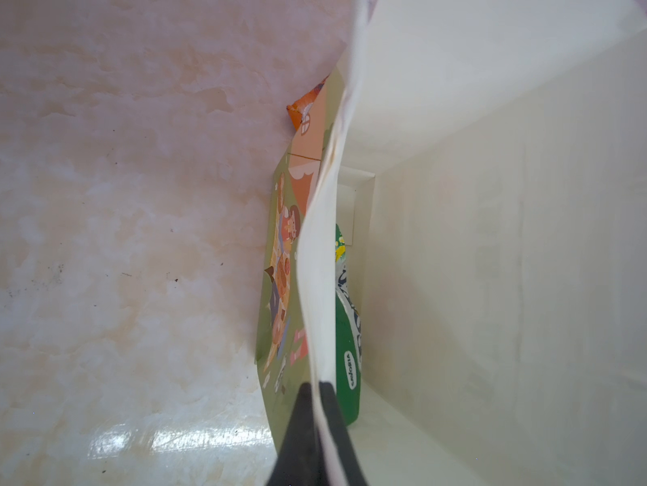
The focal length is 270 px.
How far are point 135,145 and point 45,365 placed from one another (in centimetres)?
20.0

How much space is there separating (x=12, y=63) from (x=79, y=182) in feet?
0.36

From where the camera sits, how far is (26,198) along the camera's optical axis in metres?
0.23

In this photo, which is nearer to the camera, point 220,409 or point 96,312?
point 96,312

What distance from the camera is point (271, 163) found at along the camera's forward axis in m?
0.32

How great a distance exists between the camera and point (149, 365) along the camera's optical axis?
0.26m

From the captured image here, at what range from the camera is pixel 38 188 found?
9.22 inches

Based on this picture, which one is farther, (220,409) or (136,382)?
(220,409)

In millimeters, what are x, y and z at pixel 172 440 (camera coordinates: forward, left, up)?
(257, 145, -177)

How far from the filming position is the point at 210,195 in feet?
0.95

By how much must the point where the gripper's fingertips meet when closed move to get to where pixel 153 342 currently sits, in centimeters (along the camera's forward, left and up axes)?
(16.2, 16.2, -3.9)

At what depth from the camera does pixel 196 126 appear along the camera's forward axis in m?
0.29

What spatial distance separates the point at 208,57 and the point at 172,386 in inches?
12.97

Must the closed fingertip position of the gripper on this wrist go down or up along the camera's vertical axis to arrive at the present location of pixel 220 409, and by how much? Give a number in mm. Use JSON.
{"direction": "down", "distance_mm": 109}

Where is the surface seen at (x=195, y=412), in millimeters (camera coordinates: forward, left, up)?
(266, 127, -157)

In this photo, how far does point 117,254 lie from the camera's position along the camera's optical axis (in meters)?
0.25

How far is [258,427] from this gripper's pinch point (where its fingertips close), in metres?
0.24

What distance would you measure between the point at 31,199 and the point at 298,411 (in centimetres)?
30.4

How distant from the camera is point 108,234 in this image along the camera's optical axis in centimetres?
25.1

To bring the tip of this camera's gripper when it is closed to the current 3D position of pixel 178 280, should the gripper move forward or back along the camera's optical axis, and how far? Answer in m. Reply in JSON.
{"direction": "forward", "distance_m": 0.175}

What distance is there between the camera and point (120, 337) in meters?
0.25

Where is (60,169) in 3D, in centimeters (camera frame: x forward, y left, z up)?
(24.2, 24.1, 6.3)

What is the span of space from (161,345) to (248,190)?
171mm

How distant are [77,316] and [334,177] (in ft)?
0.91
